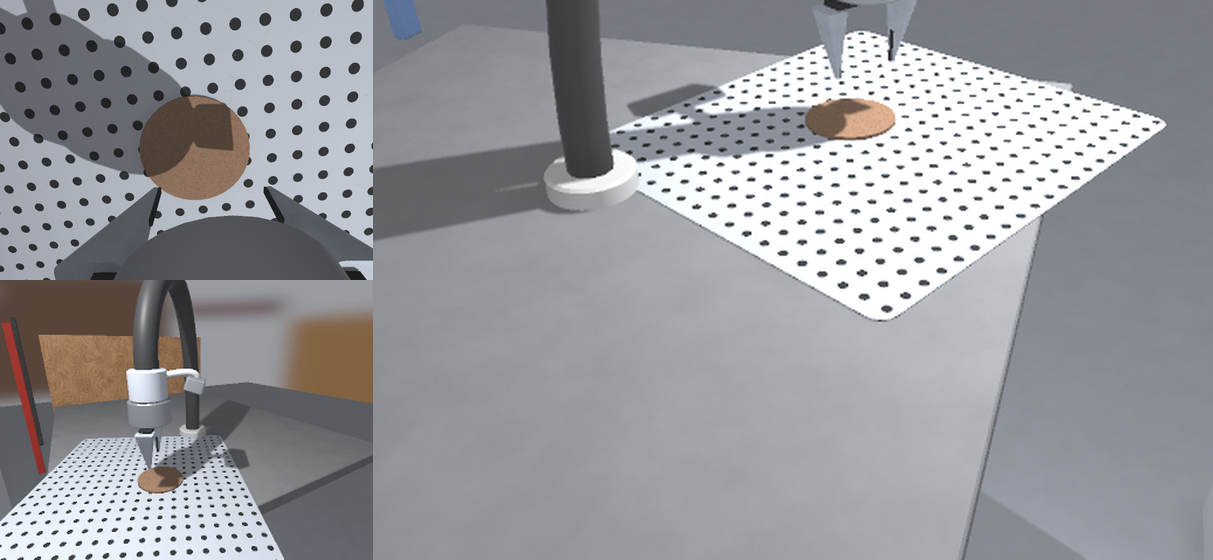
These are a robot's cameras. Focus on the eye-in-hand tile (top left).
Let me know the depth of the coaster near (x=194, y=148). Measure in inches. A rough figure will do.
8in.
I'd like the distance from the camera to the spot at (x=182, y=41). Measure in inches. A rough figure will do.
7in.
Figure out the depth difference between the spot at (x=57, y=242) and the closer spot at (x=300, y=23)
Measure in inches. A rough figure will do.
3in.
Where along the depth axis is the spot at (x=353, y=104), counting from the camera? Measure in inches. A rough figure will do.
8in.
